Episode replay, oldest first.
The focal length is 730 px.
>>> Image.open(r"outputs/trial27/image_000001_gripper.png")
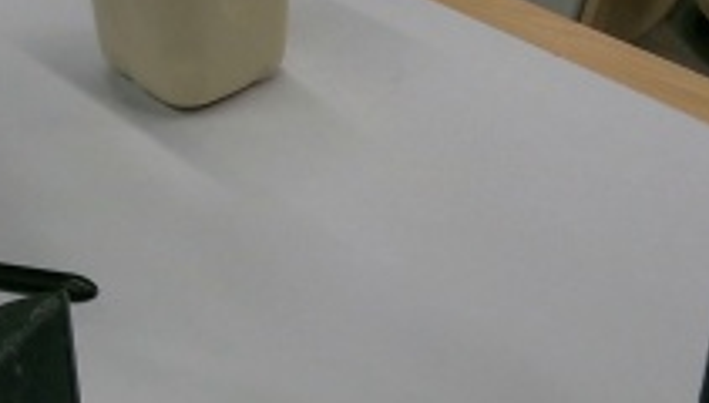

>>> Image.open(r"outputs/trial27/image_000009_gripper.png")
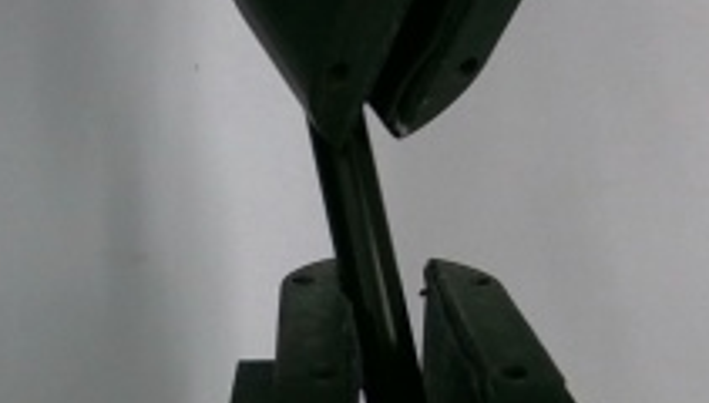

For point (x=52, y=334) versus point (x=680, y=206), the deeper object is point (x=680, y=206).
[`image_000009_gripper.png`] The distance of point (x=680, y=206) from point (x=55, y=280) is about 176 mm.
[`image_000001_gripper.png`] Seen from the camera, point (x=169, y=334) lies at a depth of 264 mm.
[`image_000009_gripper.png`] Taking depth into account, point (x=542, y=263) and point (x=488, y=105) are 44 mm apart.
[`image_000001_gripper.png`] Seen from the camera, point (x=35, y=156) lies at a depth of 337 mm.
